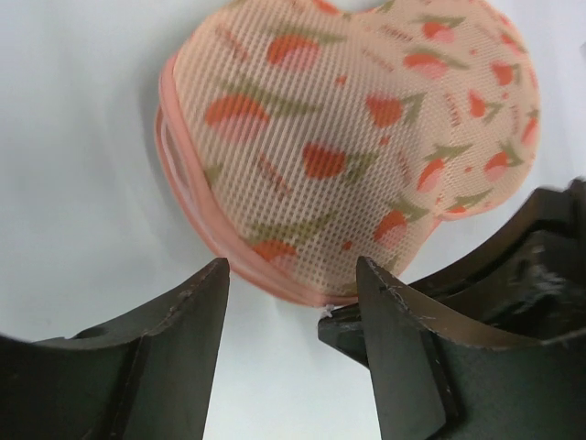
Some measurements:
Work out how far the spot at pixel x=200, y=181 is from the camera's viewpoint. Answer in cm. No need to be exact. The depth is 16 centimetres.
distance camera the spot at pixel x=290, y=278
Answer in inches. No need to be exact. Roughly 7 inches from the viewpoint.
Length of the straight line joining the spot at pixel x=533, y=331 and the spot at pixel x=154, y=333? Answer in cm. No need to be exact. approx 10 centimetres
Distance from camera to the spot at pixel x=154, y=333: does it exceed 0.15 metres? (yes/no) no
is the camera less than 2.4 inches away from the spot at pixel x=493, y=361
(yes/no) yes
